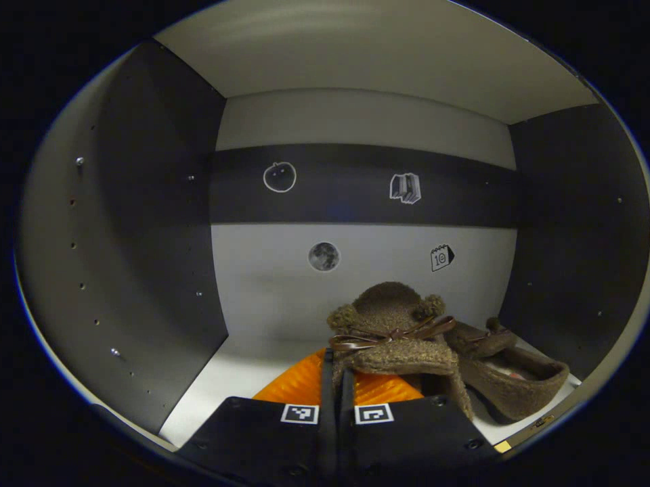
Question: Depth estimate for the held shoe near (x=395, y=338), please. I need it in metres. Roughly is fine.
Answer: 0.11 metres.

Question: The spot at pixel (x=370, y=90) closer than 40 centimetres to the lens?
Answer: Yes.

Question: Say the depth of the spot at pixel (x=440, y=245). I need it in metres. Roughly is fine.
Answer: 0.27 metres.

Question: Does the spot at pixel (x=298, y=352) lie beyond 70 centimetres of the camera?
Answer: No.

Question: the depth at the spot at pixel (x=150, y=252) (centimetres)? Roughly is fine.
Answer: 16 centimetres.

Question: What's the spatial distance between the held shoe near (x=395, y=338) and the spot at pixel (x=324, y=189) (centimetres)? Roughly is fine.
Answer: 22 centimetres.

